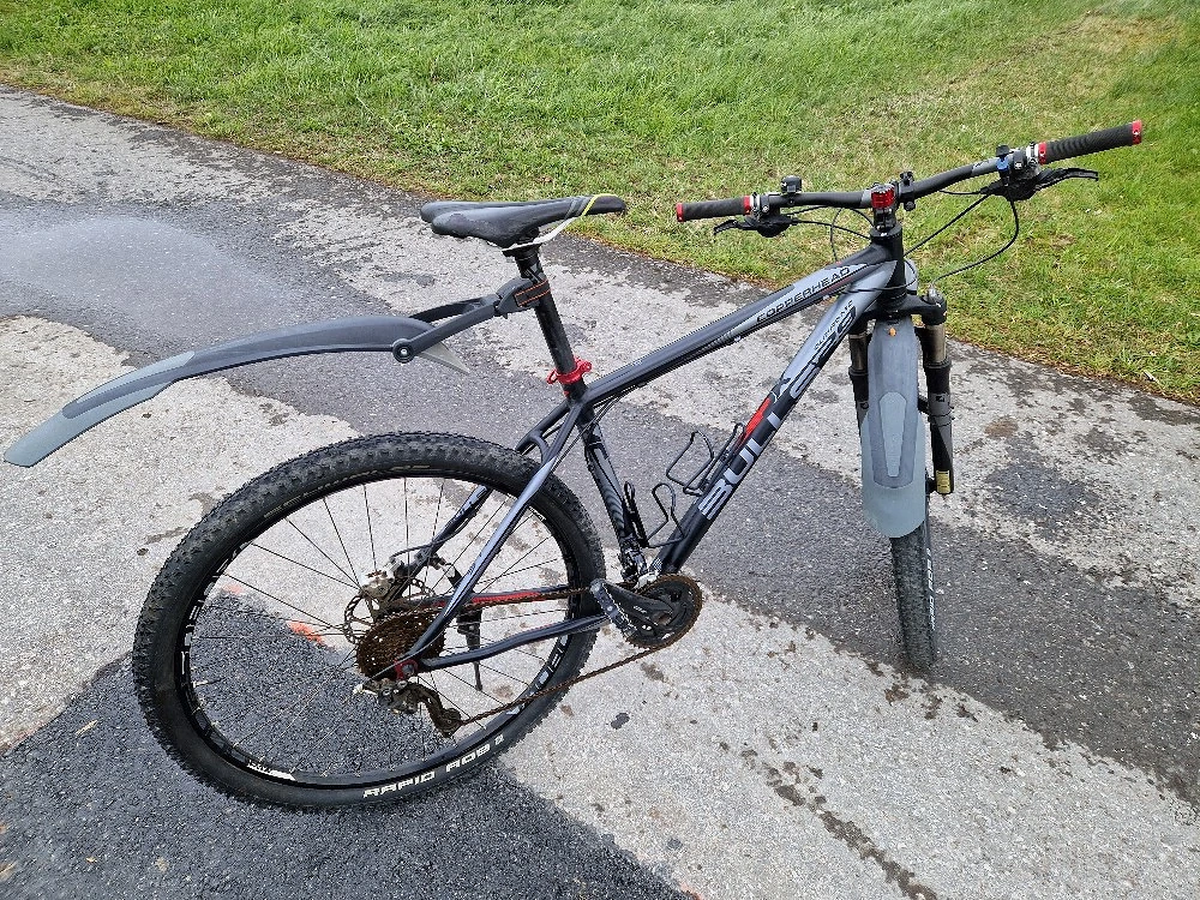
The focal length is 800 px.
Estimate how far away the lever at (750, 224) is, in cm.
144.9
